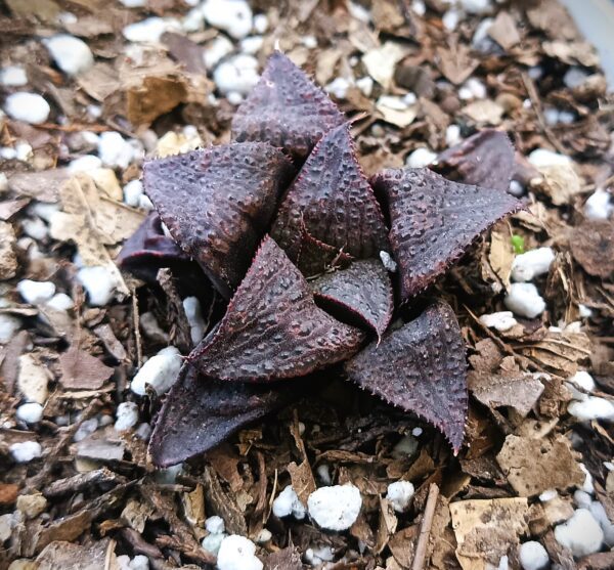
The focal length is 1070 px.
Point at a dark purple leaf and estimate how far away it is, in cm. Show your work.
Pixel: (274, 326)
Opposite edges: (188, 357), (356, 329)
Size in the image = √((356 - 188)² + (357 - 329)²) = 170 px
Actual size ≈ 1.9 cm
Distance = focal length × actual size / size in the image = 1070 × 1.9 / 170 = 12.0 cm
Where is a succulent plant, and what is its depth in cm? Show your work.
Pixel: (313, 263)
Opposite edges: (150, 441), (510, 143)
Size in the image = √((510 - 150)² + (441 - 143)²) = 467 px
Actual size ≈ 5.4 cm
Distance = focal length × actual size / size in the image = 1070 × 5.4 / 467 = 12.4 cm
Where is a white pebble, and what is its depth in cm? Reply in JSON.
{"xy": [150, 30], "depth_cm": 16.4}
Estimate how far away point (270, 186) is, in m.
0.127
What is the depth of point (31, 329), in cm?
13.6
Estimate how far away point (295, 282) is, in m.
0.121
